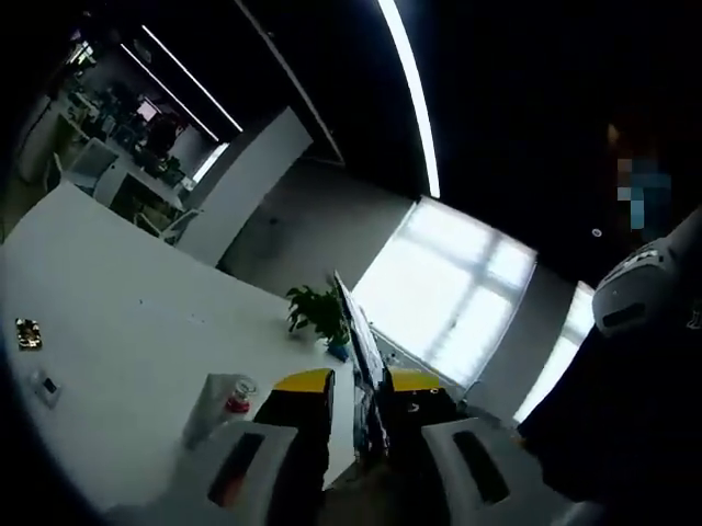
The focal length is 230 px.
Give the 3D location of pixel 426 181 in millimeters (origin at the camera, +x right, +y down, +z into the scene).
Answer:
(955, -1100, 2912)

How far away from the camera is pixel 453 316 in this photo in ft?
7.731

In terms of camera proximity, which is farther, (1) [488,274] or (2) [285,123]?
(2) [285,123]

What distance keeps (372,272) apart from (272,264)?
5.082ft

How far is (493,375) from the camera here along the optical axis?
75.48 inches

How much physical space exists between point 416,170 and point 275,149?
1965mm

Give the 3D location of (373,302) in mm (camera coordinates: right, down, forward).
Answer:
(212, 481, 2726)

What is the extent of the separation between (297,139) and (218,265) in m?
2.607

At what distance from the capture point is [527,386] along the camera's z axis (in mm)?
1715

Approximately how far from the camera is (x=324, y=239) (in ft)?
10.694

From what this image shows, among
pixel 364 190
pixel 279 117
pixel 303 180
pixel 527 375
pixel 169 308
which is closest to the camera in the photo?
pixel 169 308

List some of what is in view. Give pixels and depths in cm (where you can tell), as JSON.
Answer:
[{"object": "thin flat panel", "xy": [360, 341]}, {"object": "potted plant", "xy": [319, 316], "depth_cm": 110.7}, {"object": "white bench", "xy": [122, 329]}, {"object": "red cap", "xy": [241, 406], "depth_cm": 26.4}]

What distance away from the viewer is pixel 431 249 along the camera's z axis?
8.966 ft

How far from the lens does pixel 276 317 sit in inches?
49.18

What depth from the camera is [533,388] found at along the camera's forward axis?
167.2 cm

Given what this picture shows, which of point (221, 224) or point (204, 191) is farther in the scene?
point (221, 224)

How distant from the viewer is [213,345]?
545 mm

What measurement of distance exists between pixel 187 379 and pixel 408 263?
2.624 m
